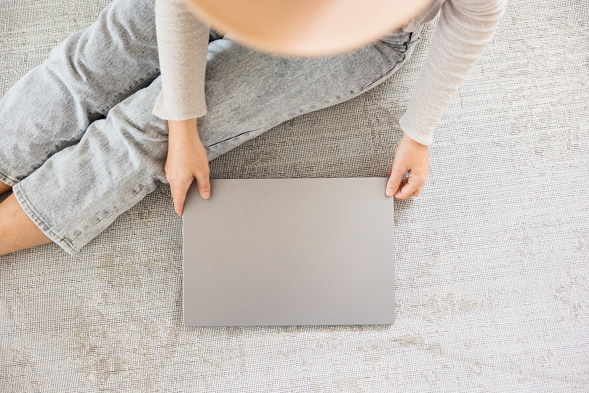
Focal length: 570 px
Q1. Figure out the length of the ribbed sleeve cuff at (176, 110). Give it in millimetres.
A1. 70 millimetres

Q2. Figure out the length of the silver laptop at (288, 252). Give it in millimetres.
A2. 326 millimetres

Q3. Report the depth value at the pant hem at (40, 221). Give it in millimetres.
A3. 837 millimetres

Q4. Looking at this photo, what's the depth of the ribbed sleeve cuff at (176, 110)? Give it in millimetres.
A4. 750 millimetres

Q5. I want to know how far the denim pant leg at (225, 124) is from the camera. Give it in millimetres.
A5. 849 millimetres

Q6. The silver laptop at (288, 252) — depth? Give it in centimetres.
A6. 89.0 centimetres

